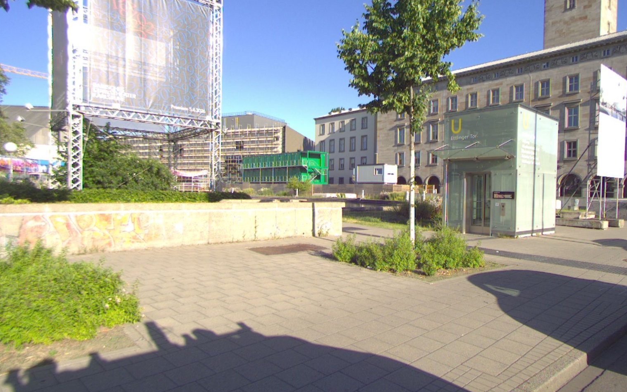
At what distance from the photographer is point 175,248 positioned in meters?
8.71

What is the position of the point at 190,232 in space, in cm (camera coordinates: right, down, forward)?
(-273, 78, 935)

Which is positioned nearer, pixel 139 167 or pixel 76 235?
pixel 76 235

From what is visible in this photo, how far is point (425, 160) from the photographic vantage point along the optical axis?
6921cm

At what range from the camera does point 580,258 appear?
28.0 ft

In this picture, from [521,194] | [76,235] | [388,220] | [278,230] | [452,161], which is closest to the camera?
[76,235]

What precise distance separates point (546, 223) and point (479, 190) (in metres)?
3.04

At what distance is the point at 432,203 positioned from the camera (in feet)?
64.6

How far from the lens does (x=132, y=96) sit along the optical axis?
14.9 m

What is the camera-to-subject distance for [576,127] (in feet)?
167

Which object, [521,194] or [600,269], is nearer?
[600,269]

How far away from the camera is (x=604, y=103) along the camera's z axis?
55.3 feet

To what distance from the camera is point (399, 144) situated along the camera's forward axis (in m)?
73.7

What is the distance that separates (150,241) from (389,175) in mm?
56024

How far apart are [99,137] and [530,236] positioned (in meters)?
16.3

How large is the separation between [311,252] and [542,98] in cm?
5679

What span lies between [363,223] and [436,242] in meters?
8.30

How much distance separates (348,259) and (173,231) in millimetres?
3938

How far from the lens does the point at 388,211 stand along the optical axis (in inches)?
849

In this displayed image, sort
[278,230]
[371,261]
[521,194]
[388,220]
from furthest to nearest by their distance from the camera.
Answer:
[388,220] → [521,194] → [278,230] → [371,261]

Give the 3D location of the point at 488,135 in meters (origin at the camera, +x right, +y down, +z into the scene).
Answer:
(5.97, -1.97, 13.66)

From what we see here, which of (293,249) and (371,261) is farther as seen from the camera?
(293,249)

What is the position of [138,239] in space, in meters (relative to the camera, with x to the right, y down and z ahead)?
(-3.59, 0.86, 8.70)
